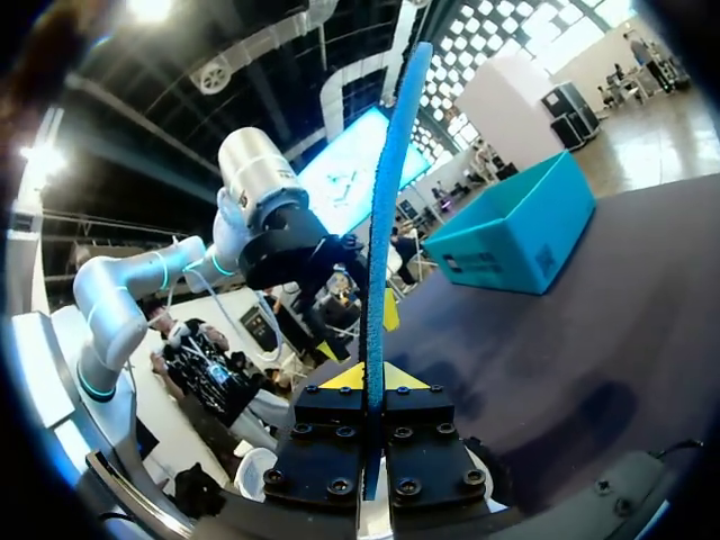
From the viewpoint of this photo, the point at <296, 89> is 3.76 meters away.
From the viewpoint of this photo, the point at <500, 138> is 4.53 meters away.
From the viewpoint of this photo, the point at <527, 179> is 0.48 meters away.
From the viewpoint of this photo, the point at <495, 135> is 4.57 meters away.
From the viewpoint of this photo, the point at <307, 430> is 0.06 meters away.
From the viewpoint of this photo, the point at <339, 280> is 3.23 meters away.
